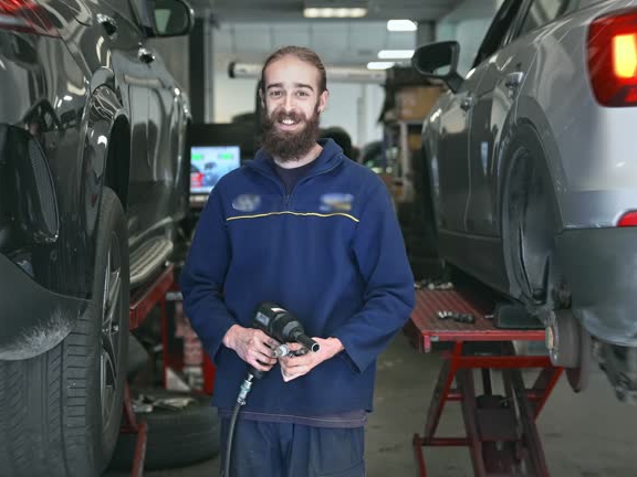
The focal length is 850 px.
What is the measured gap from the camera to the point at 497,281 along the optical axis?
2.80 meters

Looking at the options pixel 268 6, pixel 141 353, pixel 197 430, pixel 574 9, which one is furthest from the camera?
pixel 268 6

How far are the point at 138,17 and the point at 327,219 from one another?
1.56m

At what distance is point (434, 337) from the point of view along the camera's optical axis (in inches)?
102

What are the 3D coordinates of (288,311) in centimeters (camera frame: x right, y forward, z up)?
(-7, 183, -16)

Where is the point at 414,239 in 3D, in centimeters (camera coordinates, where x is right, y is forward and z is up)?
(78, 697, 0)

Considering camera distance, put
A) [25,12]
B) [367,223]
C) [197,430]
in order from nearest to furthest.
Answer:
[25,12]
[367,223]
[197,430]

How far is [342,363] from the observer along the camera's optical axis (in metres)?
1.89

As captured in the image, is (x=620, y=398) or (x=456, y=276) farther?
(x=456, y=276)

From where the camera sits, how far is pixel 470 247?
10.2 feet

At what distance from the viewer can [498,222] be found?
2710mm

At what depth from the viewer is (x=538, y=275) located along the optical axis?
2.47m

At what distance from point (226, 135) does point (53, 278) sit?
495 centimetres

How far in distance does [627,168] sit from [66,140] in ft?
3.73

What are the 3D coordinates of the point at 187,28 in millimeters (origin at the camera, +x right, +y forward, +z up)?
(-514, 3307, 826)

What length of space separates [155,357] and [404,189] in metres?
3.57

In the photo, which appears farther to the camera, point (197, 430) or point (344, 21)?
point (344, 21)

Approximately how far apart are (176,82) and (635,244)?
2447 millimetres

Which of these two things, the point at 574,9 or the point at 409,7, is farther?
the point at 409,7

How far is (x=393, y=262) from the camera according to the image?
6.21 ft

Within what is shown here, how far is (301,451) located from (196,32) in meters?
12.6

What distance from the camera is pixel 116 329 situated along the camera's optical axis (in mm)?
2321

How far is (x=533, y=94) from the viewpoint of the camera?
2265 mm
